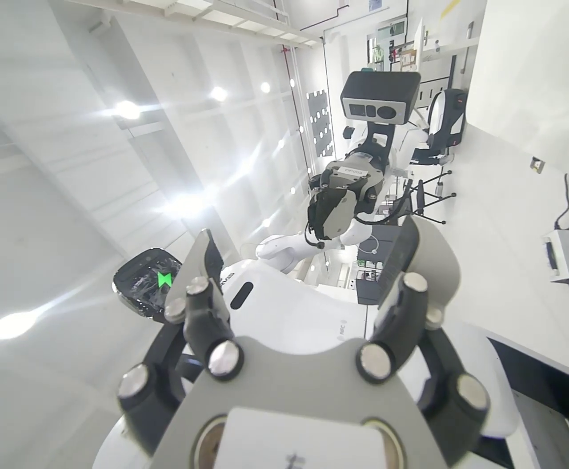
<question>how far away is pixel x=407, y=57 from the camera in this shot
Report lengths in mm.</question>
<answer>About 2368 mm from the camera.</answer>
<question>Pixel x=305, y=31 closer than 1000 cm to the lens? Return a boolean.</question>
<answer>True</answer>
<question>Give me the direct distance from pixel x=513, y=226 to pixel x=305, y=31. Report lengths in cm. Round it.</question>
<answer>Around 793 cm, point to point.</answer>
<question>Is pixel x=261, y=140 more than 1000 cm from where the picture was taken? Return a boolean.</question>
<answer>False</answer>
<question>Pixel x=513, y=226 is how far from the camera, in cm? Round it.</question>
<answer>150 cm.</answer>
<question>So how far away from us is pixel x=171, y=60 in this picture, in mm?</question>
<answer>4333 mm from the camera.</answer>
